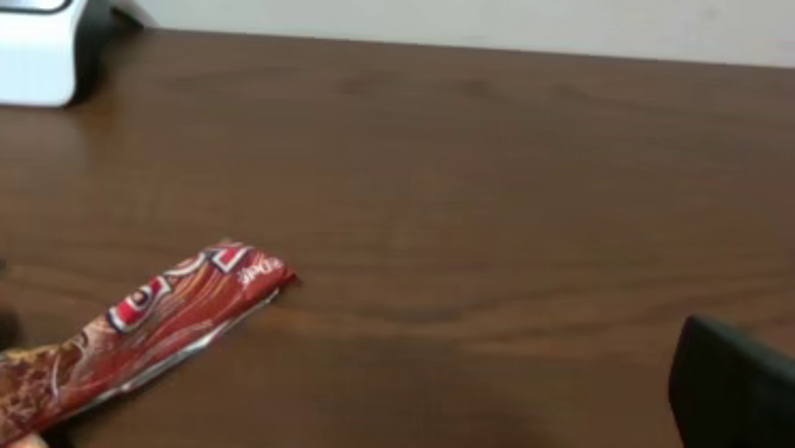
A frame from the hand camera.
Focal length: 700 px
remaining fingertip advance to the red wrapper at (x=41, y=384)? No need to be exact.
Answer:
12 cm.
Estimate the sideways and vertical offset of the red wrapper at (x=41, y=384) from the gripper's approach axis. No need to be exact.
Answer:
10 cm to the left, 11 cm down.
